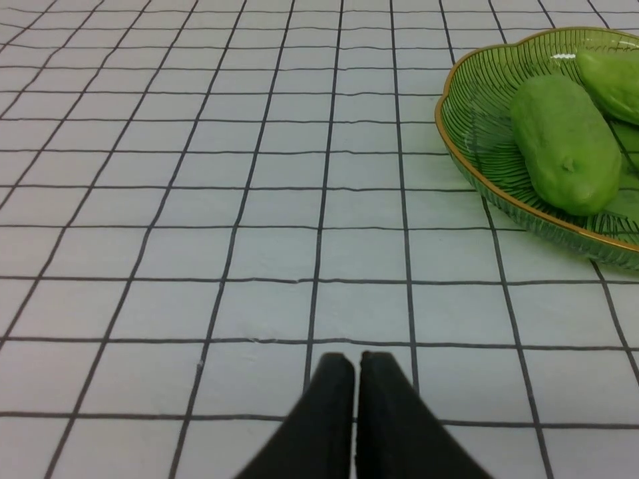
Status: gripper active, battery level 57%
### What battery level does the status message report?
57%

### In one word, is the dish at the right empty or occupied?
Occupied

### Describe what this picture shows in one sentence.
A dark gripper reaches over a white surface with a black grid, with a green, gold-rimmed dish holding green produce at the upper right.

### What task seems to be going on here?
A gripper seems to be moving produce into or out of a dish.

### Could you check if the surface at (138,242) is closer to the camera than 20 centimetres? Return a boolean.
false

